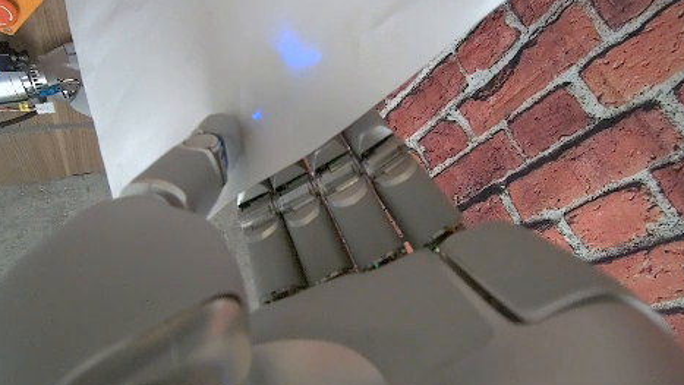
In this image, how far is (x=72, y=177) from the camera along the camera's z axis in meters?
0.74

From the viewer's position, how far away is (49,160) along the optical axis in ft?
2.17

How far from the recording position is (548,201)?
1.560 ft

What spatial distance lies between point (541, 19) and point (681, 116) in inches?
6.92

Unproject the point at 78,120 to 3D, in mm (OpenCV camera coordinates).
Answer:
(-529, -132, 612)

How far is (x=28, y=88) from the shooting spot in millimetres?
389

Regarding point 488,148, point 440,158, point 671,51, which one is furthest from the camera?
point 440,158

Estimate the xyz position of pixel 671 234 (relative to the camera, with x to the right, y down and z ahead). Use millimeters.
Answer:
(362, 44, 393)

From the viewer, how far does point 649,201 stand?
40.1 cm

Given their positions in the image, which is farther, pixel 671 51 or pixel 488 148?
pixel 488 148

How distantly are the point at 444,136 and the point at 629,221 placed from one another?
255 millimetres

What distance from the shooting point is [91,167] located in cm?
75.0

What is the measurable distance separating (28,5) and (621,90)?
2.202 feet

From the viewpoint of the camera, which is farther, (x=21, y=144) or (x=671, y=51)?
(x=21, y=144)

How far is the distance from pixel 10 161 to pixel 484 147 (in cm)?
90.2

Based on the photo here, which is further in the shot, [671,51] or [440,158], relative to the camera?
[440,158]

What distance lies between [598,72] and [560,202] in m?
0.15

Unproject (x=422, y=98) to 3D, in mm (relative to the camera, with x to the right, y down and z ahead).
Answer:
(137, -149, 582)

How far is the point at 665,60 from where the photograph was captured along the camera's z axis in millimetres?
369

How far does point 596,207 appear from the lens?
43.7cm

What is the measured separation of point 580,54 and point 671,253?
0.755ft

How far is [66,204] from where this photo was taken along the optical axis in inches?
28.31

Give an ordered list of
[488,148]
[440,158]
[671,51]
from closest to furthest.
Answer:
1. [671,51]
2. [488,148]
3. [440,158]
